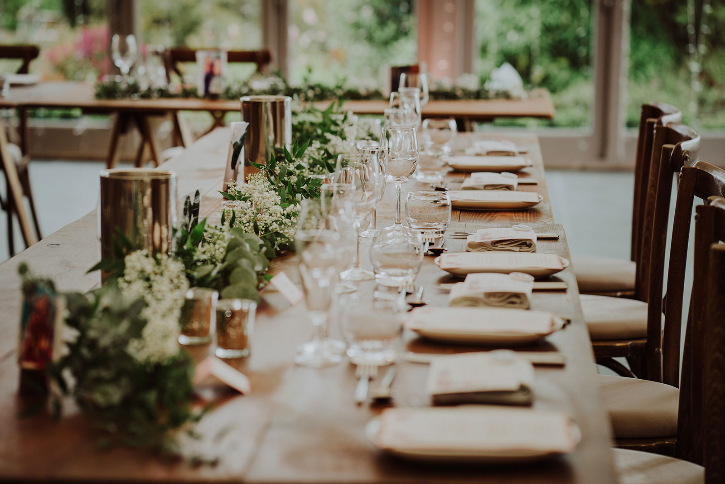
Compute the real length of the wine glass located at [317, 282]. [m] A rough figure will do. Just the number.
0.2
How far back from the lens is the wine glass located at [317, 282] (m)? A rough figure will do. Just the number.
1.7
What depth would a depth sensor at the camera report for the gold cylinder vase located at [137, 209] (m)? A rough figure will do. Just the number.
1.9
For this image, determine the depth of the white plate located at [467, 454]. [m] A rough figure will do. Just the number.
1.4
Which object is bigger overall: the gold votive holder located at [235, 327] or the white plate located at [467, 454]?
white plate
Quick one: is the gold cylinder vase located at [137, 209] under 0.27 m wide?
yes
